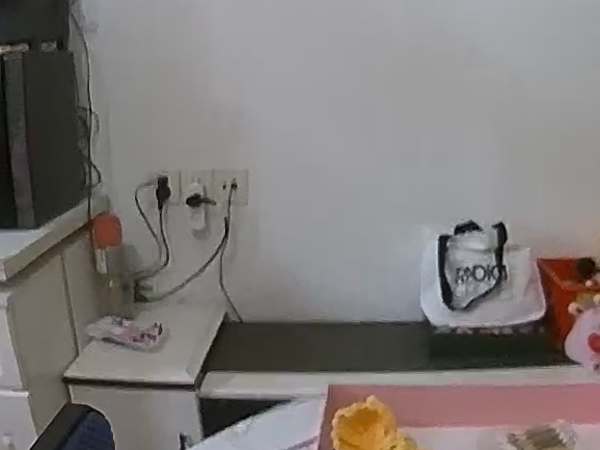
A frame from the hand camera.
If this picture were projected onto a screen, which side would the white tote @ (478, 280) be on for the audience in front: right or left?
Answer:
right
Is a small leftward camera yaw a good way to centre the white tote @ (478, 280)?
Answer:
no
